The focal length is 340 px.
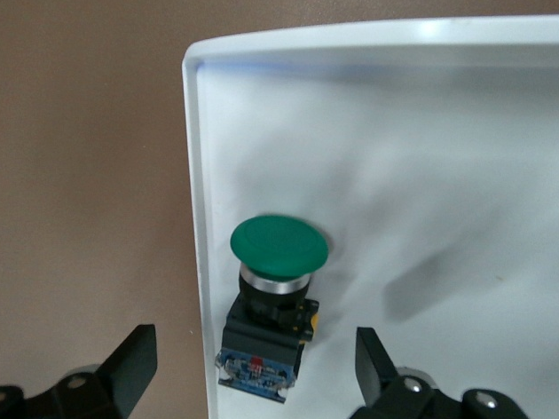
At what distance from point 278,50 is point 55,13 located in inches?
7.21

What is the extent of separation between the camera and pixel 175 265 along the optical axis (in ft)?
0.890

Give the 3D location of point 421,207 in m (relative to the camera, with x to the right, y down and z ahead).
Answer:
(0.081, -0.001, 0.196)

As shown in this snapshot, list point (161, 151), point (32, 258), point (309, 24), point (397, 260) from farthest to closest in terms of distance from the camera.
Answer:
point (32, 258)
point (161, 151)
point (397, 260)
point (309, 24)

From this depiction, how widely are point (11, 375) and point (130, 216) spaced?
10.63 inches

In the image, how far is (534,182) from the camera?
0.177 metres

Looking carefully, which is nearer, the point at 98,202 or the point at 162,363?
the point at 98,202

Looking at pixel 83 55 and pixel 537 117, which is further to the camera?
pixel 83 55

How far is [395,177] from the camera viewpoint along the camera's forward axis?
0.193 m

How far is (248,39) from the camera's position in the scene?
14.5cm

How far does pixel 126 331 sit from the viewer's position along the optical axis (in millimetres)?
308

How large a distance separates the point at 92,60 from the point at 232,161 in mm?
119

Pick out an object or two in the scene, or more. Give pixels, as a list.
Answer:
- side wall (196, 219)

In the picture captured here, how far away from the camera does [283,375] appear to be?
200mm

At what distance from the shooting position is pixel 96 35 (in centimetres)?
22.2

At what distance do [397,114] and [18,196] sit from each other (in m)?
0.299

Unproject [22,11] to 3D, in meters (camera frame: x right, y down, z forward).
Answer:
(-0.170, -0.130, 0.227)

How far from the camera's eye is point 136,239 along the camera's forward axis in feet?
0.889
